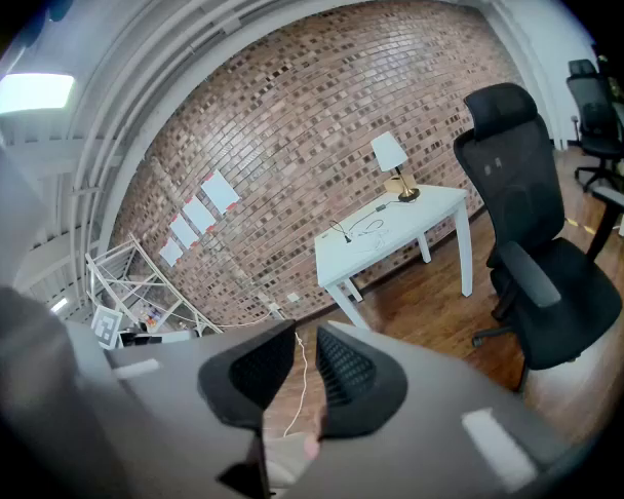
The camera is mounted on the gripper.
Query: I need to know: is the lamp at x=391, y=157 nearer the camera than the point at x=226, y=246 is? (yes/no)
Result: yes
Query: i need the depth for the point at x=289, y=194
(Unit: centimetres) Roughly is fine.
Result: The depth is 108 centimetres.
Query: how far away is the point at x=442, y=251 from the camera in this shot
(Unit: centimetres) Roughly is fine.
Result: 119 centimetres, roughly.
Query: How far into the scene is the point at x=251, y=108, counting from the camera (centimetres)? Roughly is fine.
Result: It's 81 centimetres away.
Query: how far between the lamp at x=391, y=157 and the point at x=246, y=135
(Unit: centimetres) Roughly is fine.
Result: Roughly 97 centimetres.
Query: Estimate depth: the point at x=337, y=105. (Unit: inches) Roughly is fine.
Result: I'd estimate 33 inches.
